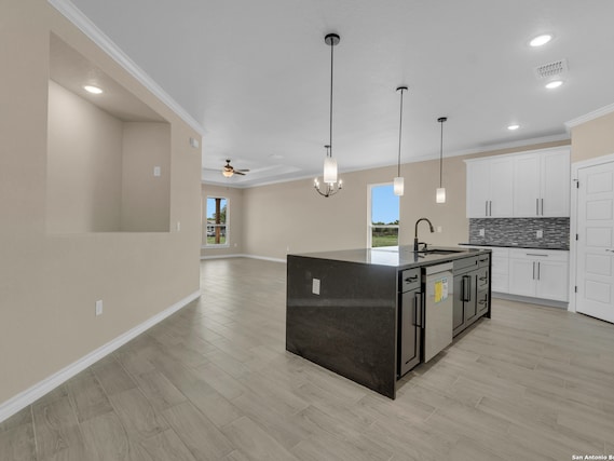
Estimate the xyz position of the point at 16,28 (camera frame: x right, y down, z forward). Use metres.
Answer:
(-1.76, -1.23, 1.82)

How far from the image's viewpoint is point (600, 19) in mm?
2016

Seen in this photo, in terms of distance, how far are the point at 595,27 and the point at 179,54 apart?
3453 millimetres

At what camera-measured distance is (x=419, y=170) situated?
6288mm

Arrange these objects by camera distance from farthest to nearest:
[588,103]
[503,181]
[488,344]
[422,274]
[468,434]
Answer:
[503,181], [588,103], [488,344], [422,274], [468,434]

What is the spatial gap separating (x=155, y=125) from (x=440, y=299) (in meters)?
3.87

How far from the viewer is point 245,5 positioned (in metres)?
2.07

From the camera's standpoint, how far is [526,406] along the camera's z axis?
183 centimetres

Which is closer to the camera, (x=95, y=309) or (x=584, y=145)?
(x=95, y=309)

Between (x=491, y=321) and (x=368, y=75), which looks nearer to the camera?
(x=368, y=75)

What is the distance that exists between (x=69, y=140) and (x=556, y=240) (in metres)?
6.77

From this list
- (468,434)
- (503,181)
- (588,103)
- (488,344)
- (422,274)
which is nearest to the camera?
(468,434)

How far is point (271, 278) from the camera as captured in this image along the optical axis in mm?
6552

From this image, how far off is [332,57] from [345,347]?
255cm

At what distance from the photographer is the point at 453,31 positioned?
2.22 meters

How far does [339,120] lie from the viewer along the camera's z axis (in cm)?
422

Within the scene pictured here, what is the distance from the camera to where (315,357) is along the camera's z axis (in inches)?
96.5

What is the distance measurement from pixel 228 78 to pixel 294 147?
2778 millimetres

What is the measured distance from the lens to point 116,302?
9.29ft

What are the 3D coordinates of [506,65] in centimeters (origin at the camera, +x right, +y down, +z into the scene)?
(192, -159, 265)

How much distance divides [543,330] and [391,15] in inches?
145

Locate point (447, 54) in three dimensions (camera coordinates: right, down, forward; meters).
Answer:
(1.28, -1.59, 2.52)

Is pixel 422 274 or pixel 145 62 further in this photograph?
pixel 145 62
